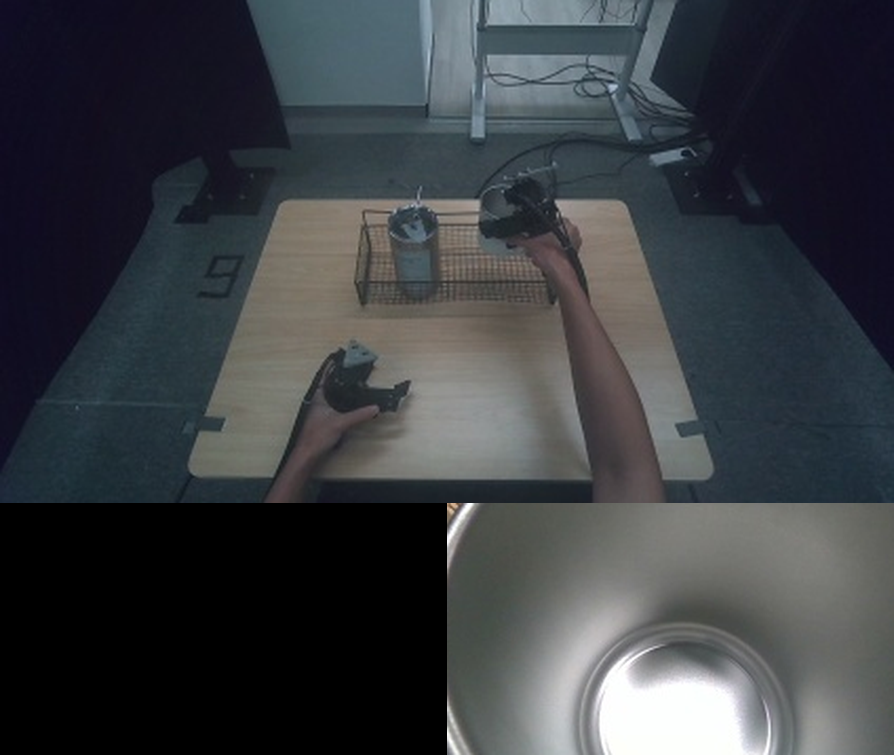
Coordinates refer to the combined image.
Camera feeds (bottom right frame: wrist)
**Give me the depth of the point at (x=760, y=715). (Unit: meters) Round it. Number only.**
0.13

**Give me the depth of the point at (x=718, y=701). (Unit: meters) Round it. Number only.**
0.13

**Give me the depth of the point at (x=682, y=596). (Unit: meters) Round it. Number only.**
0.13

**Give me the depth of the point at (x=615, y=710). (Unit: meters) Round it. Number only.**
0.13

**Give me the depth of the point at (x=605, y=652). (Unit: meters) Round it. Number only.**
0.13

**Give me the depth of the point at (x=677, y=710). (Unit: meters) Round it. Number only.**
0.13

